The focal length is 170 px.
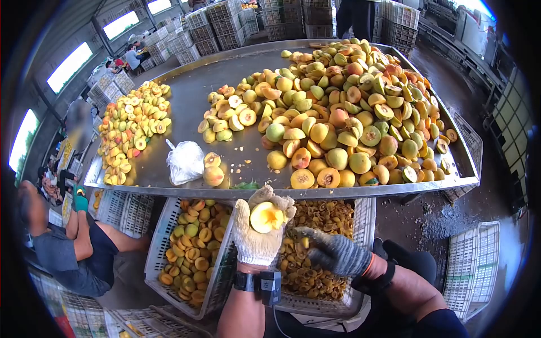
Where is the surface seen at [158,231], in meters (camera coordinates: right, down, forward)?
(-0.526, 0.272, 0.623)

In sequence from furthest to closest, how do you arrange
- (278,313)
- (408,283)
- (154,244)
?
(154,244), (278,313), (408,283)

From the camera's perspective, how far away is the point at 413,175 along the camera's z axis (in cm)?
38.4

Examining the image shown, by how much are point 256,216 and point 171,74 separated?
1.47 metres

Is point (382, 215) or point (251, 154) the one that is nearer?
point (251, 154)

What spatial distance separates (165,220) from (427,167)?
106.1 centimetres

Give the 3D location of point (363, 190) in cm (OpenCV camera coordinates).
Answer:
(22.1, 4.9, 39.3)

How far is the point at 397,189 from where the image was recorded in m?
0.38

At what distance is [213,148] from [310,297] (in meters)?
0.72

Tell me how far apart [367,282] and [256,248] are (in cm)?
23.4

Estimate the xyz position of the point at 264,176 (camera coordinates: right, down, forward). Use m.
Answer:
(-0.030, 0.018, 0.515)

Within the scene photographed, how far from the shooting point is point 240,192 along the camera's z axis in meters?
0.45

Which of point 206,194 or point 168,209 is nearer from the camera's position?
point 206,194

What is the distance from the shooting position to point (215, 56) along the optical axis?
103.5 cm

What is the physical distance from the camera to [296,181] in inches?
18.27

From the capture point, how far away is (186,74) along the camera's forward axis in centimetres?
106.4

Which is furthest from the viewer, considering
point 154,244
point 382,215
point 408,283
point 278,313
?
point 382,215

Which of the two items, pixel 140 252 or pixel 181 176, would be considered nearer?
pixel 181 176

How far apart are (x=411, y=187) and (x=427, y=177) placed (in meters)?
0.10

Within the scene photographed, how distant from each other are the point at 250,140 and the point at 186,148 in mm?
225

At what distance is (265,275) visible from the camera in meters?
0.25

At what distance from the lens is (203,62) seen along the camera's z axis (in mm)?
1058

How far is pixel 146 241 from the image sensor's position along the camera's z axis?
0.84 metres
